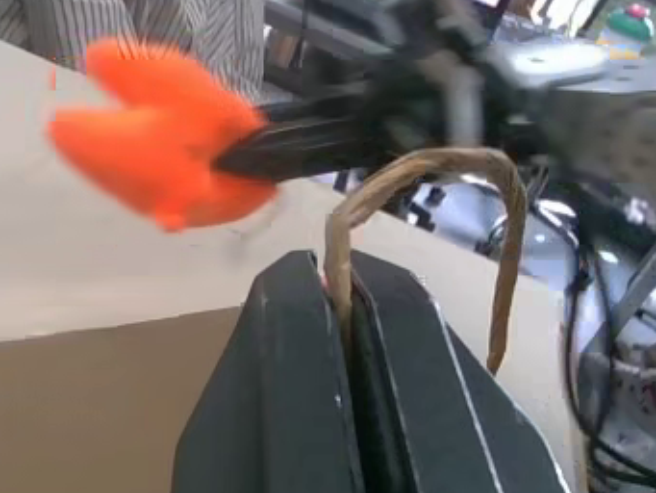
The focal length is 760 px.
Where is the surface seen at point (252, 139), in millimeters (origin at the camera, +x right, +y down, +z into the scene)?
(-31, -43, 307)

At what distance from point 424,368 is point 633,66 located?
33.1cm

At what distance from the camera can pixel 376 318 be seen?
0.245 feet

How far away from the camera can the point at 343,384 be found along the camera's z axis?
6.7cm

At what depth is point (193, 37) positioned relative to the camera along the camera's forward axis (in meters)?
0.962

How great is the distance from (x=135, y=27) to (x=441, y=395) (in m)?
0.933

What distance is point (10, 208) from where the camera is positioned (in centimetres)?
50.0

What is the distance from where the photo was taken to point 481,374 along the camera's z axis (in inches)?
2.86

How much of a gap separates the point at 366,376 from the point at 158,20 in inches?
37.30

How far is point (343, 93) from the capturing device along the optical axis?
0.323 m

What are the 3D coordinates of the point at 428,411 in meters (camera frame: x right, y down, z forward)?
(0.008, 0.014, 0.065)

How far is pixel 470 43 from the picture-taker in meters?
0.342

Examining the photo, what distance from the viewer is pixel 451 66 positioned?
0.333m

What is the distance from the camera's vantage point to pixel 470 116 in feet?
1.089

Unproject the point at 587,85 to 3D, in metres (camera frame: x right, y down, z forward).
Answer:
(0.114, -0.072, 0.350)
